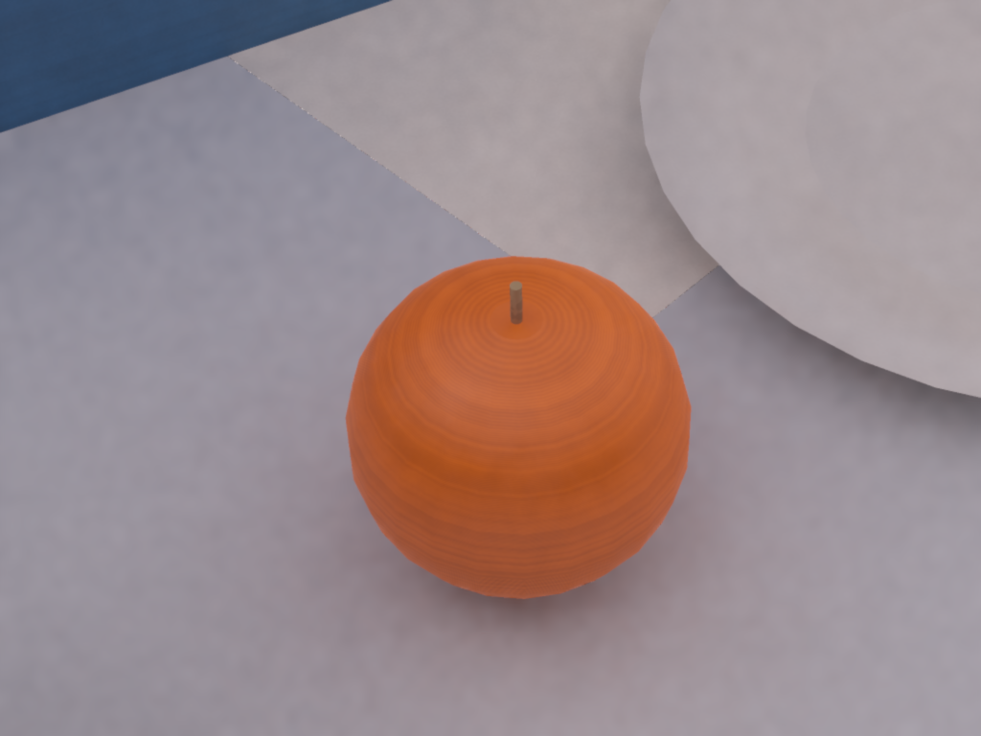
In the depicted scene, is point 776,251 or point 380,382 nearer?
point 380,382

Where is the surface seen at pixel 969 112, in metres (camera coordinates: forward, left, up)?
(0.541, -0.129, 0.069)

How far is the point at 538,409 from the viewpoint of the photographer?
400mm

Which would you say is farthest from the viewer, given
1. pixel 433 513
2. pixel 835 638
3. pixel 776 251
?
pixel 776 251

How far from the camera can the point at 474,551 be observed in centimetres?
40.9

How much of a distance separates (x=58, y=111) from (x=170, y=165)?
39 millimetres

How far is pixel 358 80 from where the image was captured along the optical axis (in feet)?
1.84

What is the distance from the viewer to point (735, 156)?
52.1cm

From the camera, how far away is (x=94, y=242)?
522mm

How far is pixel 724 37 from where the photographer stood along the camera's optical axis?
550mm

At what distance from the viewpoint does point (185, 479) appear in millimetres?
471

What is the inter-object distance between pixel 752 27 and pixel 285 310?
155mm

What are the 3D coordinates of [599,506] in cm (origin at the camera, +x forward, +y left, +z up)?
(40.6, -2.2, -2.8)

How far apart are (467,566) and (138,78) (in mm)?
211

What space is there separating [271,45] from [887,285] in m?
0.19

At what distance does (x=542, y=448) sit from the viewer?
39.9 centimetres

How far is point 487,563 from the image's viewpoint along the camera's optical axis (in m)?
0.41

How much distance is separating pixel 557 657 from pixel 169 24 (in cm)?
22.0

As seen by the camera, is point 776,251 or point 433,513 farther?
point 776,251

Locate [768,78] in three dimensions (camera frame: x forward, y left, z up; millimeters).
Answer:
(545, -75, 78)

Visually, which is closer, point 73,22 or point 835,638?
point 835,638

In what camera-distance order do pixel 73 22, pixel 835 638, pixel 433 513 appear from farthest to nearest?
1. pixel 73 22
2. pixel 835 638
3. pixel 433 513

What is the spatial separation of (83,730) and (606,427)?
0.426 ft
